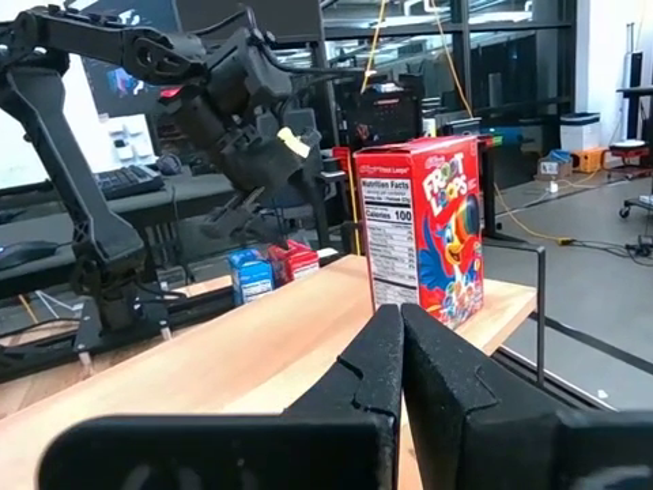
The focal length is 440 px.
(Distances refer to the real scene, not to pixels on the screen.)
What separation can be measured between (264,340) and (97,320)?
1.602 feet

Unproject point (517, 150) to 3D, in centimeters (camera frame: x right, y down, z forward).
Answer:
(206.6, -102.0, 460.7)

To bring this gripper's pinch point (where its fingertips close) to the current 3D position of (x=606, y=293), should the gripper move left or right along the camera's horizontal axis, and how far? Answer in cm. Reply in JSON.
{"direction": "right", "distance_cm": 150.2}

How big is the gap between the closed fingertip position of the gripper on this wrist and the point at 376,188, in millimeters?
178

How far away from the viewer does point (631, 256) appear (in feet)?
8.72

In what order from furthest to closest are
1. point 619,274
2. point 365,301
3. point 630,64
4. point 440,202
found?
1. point 630,64
2. point 619,274
3. point 365,301
4. point 440,202

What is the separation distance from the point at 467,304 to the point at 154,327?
19.75 inches

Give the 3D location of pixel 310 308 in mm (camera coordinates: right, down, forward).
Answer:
(-12, 51, 360)

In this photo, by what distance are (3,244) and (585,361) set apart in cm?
204.6

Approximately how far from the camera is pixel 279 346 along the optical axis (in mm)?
311

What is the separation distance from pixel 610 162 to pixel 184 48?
538.5cm

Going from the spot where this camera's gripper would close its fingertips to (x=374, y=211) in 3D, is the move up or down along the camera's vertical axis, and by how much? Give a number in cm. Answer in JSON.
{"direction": "up", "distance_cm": 3.9}

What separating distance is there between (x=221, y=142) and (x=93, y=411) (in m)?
0.31

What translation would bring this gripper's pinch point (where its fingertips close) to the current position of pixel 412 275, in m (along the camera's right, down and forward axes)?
(0.034, 0.001, 0.163)

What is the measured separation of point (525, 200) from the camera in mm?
4095

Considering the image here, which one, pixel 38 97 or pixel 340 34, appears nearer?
pixel 38 97

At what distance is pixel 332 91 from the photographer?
3457 millimetres

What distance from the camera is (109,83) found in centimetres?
130.0

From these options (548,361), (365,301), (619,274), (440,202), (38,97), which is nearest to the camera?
(440,202)

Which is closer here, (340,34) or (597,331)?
(597,331)

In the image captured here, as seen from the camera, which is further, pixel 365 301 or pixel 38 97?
pixel 38 97

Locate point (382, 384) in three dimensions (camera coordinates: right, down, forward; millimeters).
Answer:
(9, 21, 66)

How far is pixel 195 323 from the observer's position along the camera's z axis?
2.288 ft

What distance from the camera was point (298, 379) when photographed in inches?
10.60

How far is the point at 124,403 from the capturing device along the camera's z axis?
0.908ft

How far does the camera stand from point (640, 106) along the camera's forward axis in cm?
444.1

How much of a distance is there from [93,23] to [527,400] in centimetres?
63.2
